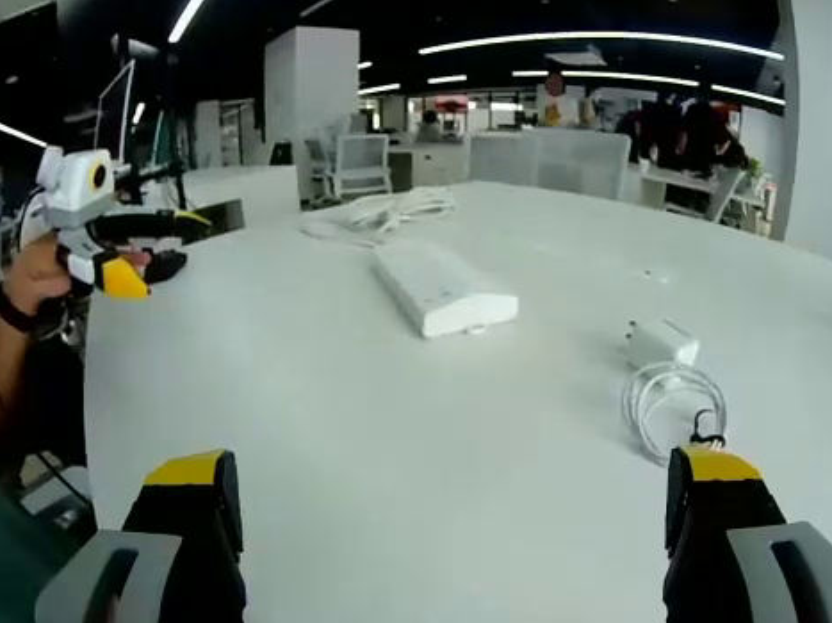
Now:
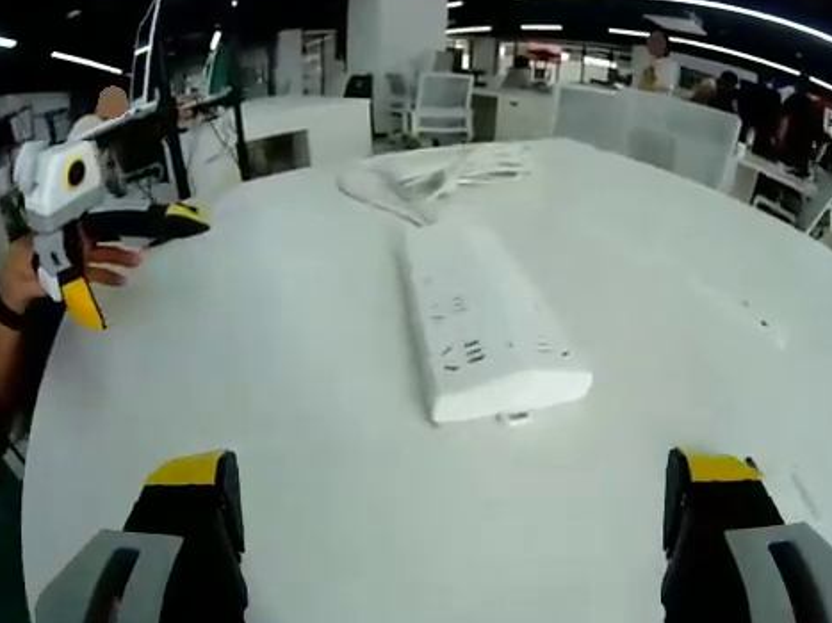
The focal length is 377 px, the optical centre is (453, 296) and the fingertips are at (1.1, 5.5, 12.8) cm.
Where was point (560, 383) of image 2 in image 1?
[501, 305]
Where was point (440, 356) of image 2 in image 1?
[421, 297]
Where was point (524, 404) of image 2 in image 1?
[481, 320]
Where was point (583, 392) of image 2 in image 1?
[516, 312]
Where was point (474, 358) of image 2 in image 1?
[445, 294]
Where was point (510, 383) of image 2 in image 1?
[470, 303]
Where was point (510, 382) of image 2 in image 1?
[470, 302]
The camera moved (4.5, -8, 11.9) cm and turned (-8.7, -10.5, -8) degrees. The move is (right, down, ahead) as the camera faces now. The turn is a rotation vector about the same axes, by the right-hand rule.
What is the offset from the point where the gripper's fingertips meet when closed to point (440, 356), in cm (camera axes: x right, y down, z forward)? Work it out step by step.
Same point in image 1: (421, 297)
Lens distortion: small
Corrected for the turn = (421, 297) rotated by (8.7, 10.5, 8) degrees = (494, 240)
Parallax in y = 240 − 356 = -116 px
Pixels from centre = 240 − 296 = -56 px
Depth = (focal length × move down − pixels from centre × move ahead) / parallax = (377 × (-8) − (-56) × 11.9) / (-116) = (-3016 − (-666.4)) / (-116) = -2349.6 / (-116) = 20.3 cm
Right of the camera = (x − centre x) × depth / focal length = (440 − 453) × 20.3 / 377 = -0.7 cm
Down from the camera = (y − centre y) × depth / focal length = (356 − 296) × 20.3 / 377 = 3.2 cm
From the fingertips = (right, down, depth) − fingertips = (-0.7, 3.2, 20.3) − (1.1, 5.5, 12.8) = (-1.8, -2.3, 7.5) cm
Would closing now pinch that exact spot? no
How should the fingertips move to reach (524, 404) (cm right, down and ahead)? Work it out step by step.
Same point in image 1: (481, 320)
Lens distortion: small
Corrected for the turn = (481, 320) rotated by (8.7, 10.5, 8) degrees = (553, 271)
Parallax in y = 271 − 404 = -133 px
Pixels from centre = 271 − 296 = -25 px
Depth = (focal length × move down − pixels from centre × move ahead) / parallax = (377 × (-8) − (-25) × 11.9) / (-133) = (-3016 − (-297.5)) / (-133) = -2718.5 / (-133) = 20.4 cm
Right of the camera ≈ 4.0 cm
Down from the camera ≈ 6.2 cm
From the fingertips = (right, down, depth) − fingertips = (4.0, 6.2, 20.4) − (1.1, 5.5, 12.8) = (2.9, 0.7, 7.6) cm
Would closing now pinch that exact spot? no
